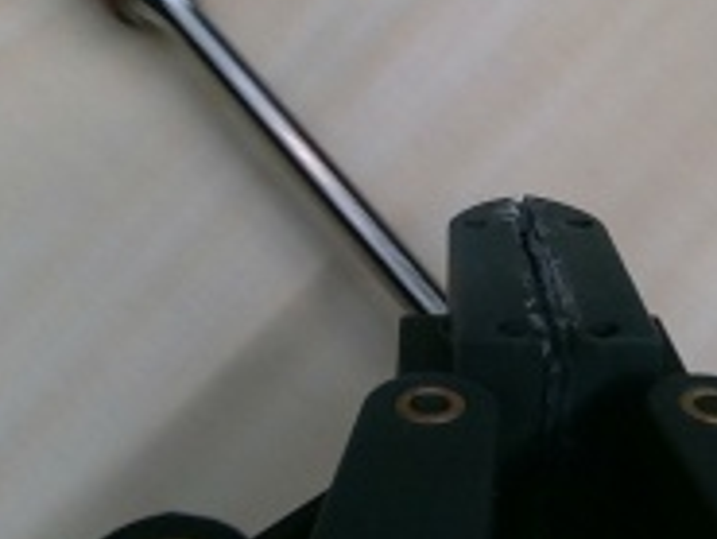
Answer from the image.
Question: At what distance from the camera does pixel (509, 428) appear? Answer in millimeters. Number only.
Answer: 79

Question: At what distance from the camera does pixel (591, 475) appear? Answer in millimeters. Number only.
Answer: 79

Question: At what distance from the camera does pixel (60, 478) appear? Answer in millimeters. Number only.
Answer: 129

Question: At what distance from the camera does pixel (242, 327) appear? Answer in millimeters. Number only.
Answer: 137

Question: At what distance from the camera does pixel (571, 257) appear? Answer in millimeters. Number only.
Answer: 91

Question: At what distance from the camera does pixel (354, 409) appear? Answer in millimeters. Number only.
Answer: 133

